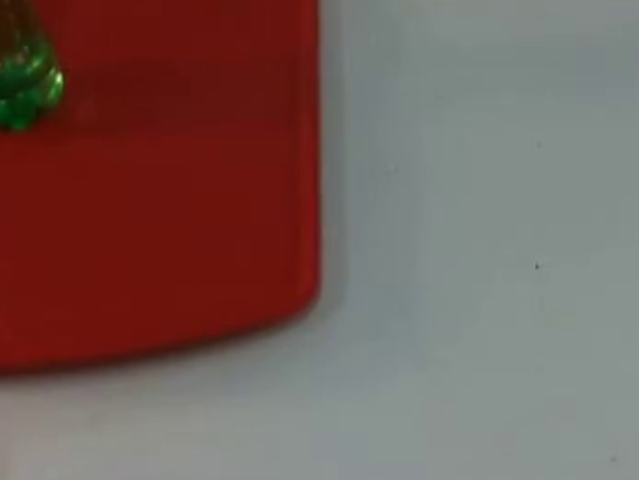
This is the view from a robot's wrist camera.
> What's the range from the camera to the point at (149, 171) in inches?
23.7
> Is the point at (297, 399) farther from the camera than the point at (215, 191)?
no
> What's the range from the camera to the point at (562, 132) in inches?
23.1
